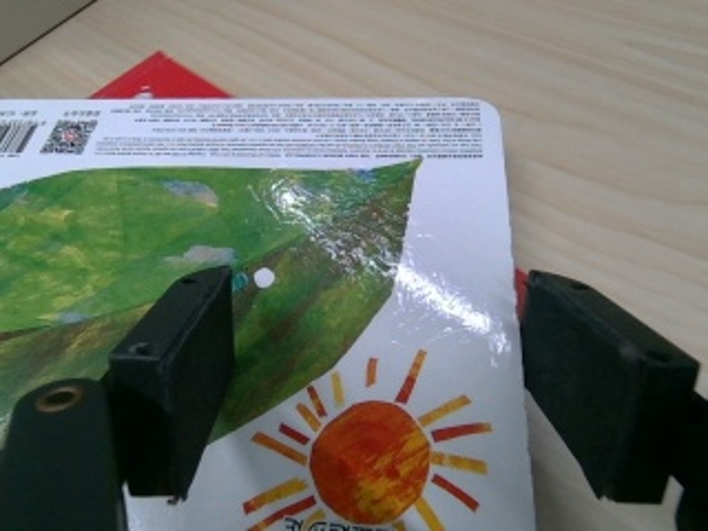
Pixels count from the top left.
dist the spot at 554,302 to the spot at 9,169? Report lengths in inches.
Looks like 6.1 in.
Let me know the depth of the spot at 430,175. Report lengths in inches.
That's 4.8 in.
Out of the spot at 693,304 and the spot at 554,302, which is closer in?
The spot at 554,302 is the nearer one.
